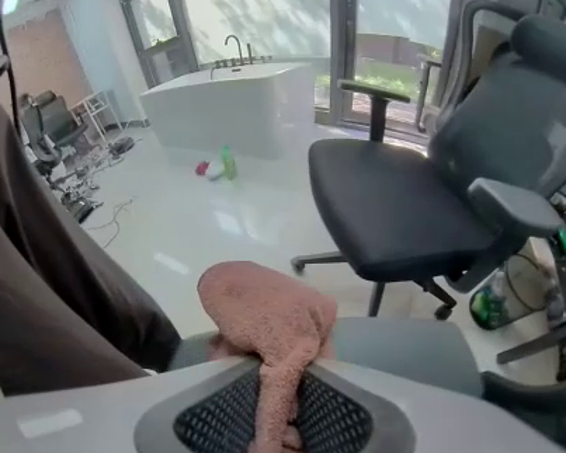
- I need to know: is pixel (x=195, y=393) nearer the camera than pixel (x=280, y=208) is?
- Yep.
- I need to know: is pixel (x=409, y=205) nearer the camera than pixel (x=361, y=299) is?
- Yep.
- I need to know: is pixel (x=290, y=319) nearer the camera than pixel (x=277, y=198) is?
- Yep.
